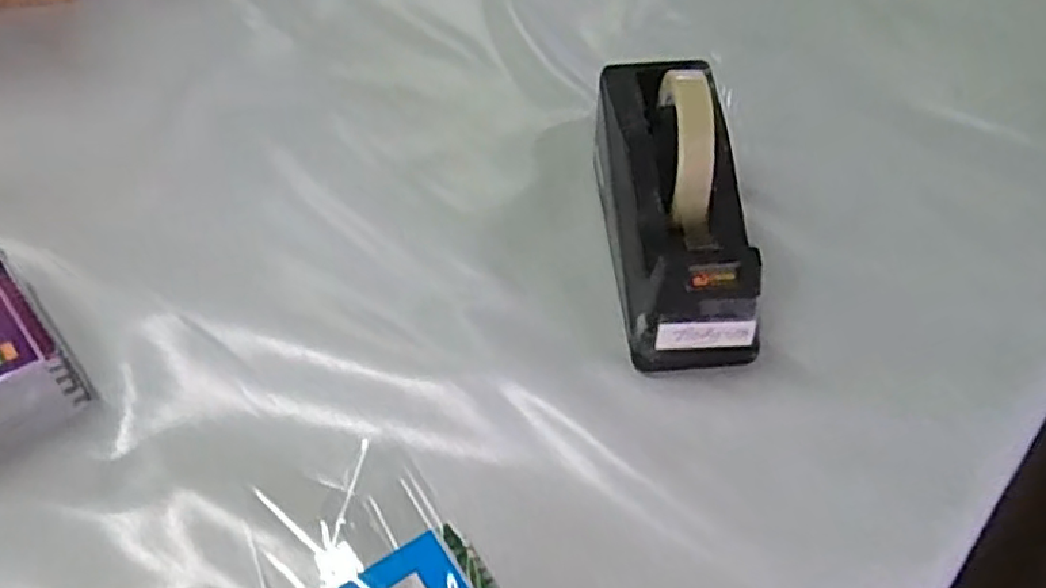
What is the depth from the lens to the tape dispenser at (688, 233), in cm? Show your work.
Edge pixels: (649, 62), (706, 367)
Real size parallel to the image plane: about 20.0 cm
Apparent size = sqrt((706 - 649)^2 + (367 - 62)^2) = 310 px
Focal length: about 860 px
Depth = focal length * real size / apparent size = 860 * 20.0 / 310 = 55.5 cm
